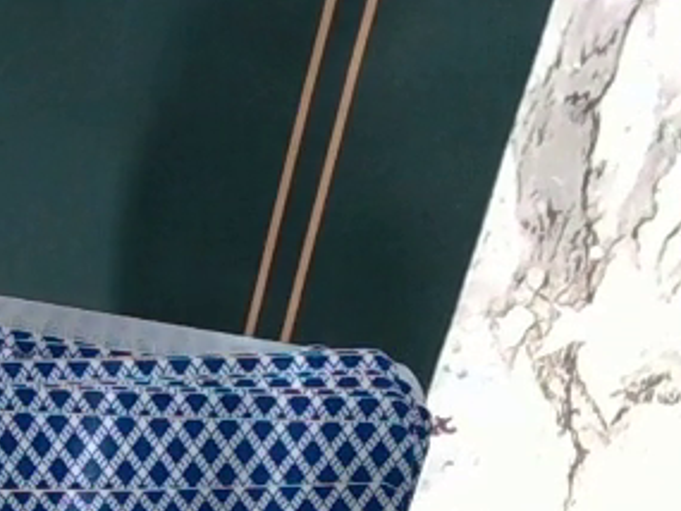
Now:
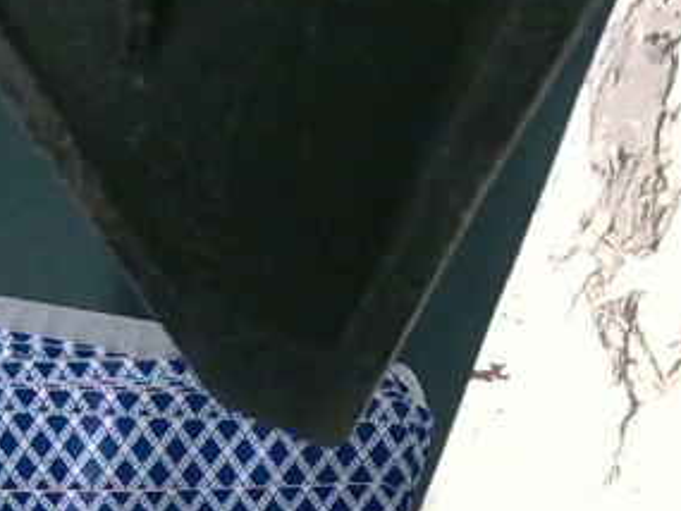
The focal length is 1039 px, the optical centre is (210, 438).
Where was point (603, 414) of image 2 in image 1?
[550, 464]
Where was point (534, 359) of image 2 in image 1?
[478, 412]
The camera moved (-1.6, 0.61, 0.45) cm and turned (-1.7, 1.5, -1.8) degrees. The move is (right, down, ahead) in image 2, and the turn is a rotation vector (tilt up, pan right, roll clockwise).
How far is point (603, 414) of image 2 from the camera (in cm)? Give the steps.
Same point in image 1: (550, 464)
Lens distortion: small
With the camera's turn undone = (550, 464) rotated by (1.7, -1.5, 1.8) degrees = (520, 443)
Disparity in x = 520 - 603 = -83 px
Pixels from centre = 520 - 210 = 310 px
Depth = (focal length * move right - pixels from centre * move ahead) / disparity = (1039 * (-1.6) - 310 * 0.45) / (-83) = (-1662.4 - 139.5) / (-83) = -1801.9 / (-83) = 21.7 cm
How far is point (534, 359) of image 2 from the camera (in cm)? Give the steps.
Same point in image 1: (478, 412)
Lens distortion: small
With the camera's turn undone = (478, 412) rotated by (1.7, -1.5, 1.8) degrees = (451, 389)
Disparity in x = 451 - 534 = -83 px
Pixels from centre = 451 - 210 = 241 px
Depth = (focal length * move right - pixels from centre * move ahead) / disparity = (1039 * (-1.6) - 241 * 0.45) / (-83) = (-1662.4 - 108.45) / (-83) = -1770.85 / (-83) = 21.3 cm
